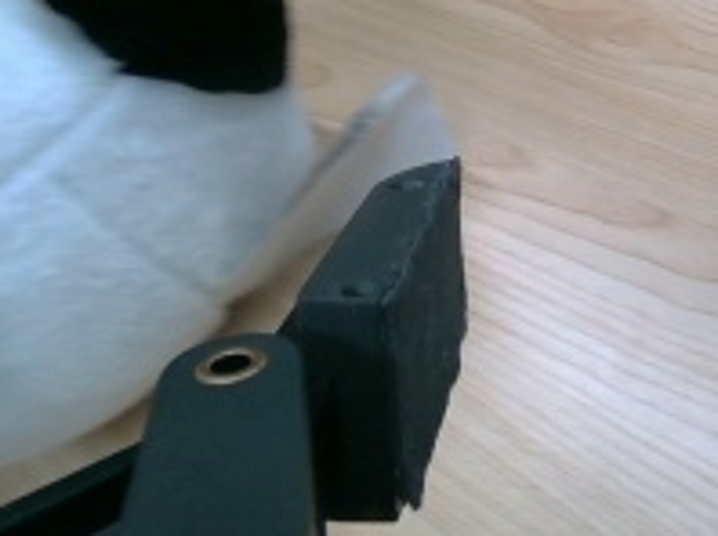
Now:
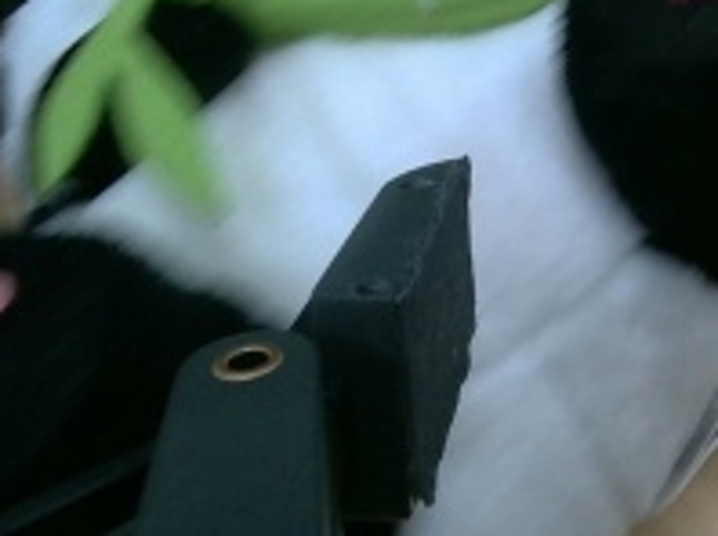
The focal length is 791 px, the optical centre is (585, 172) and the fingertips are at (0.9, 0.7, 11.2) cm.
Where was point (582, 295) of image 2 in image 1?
[67, 121]
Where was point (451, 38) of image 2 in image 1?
out of view
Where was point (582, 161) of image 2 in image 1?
[51, 20]
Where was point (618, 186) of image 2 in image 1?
[87, 33]
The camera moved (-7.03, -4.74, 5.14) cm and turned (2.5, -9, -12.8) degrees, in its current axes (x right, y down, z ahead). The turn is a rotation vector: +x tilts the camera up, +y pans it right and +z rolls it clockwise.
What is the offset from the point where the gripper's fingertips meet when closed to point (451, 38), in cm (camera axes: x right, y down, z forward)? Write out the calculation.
In image 1: out of view, so can't triangulate
Depth by eye ≈ 14.3 cm
Right of the camera = (x - centre x) * depth / focal length = (451 - 585) * 14.3 / 791 = -2.4 cm
Down from the camera = (y - centre y) * depth / focal length = (38 - 172) * 14.3 / 791 = -2.4 cm
From the fingertips = (right, down, depth) - fingertips = (-2.4, -2.4, 14.3) - (0.9, 0.7, 11.2) = (-3.3, -3.1, 3.1) cm
If I closed now, would that point be between the fingertips? no
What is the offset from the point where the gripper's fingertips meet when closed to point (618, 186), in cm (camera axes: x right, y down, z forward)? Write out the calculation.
In image 1: (87, 33)
Lens distortion: small
Corrected for the turn = (87, 33) rotated by (-2.5, 9, 12.8) degrees = (283, -7)
Disparity in x = 283 - 618 = -335 px
Pixels from centre = 283 - 585 = -302 px
Depth = (focal length * move right - pixels from centre * move ahead) / disparity = (791 * (-7.03) - (-302) * 5.14) / (-335) = (-5560.73 - (-1552.28)) / (-335) = -4008.45 / (-335) = 12.0 cm
Right of the camera = (x - centre x) * depth / focal length = (618 - 585) * 12.0 / 791 = 0.5 cm
Down from the camera = (y - centre y) * depth / focal length = (186 - 172) * 12.0 / 791 = 0.2 cm
From the fingertips = (right, down, depth) - fingertips = (0.5, 0.2, 12.0) - (0.9, 0.7, 11.2) = (-0.4, -0.5, 0.8) cm
If I closed now, would that point be between the fingertips? maybe
